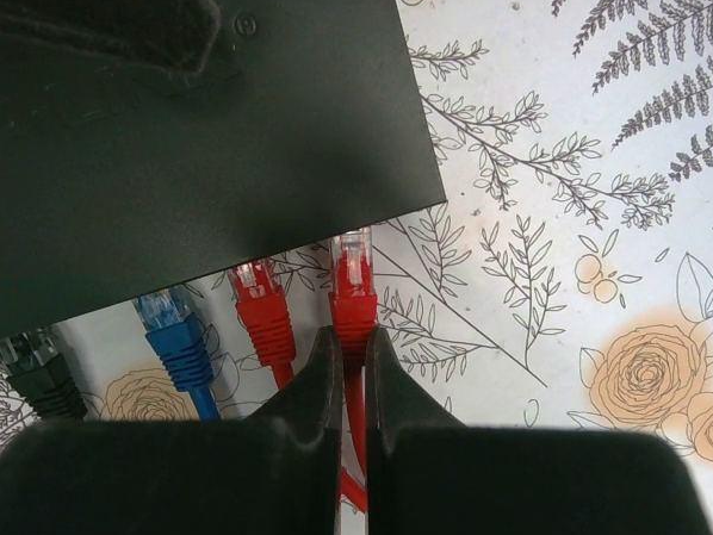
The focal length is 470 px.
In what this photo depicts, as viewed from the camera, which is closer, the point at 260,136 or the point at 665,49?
the point at 260,136

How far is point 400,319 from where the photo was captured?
0.155 m

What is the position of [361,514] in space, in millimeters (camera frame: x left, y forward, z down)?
(-2, 170, 91)

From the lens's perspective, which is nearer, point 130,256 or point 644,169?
point 130,256

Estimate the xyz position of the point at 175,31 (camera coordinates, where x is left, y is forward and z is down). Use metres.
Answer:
(0.029, 0.077, -0.038)

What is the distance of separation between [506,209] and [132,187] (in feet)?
0.353

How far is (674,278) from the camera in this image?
0.156m

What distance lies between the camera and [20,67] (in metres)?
0.110

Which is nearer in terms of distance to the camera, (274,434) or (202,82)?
(274,434)

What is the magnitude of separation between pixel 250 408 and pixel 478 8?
0.472ft

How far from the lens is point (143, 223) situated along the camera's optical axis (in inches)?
4.70

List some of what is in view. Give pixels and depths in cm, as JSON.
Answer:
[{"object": "black plug", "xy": [37, 372], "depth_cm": 13.6}, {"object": "blue plug", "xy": [180, 340], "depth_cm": 13.7}]

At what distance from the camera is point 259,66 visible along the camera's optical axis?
4.42 inches

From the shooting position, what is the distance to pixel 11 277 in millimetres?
121

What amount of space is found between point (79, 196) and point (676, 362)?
7.69 inches

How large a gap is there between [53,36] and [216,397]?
0.118 meters

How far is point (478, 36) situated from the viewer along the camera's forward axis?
0.449ft

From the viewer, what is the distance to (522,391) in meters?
0.162
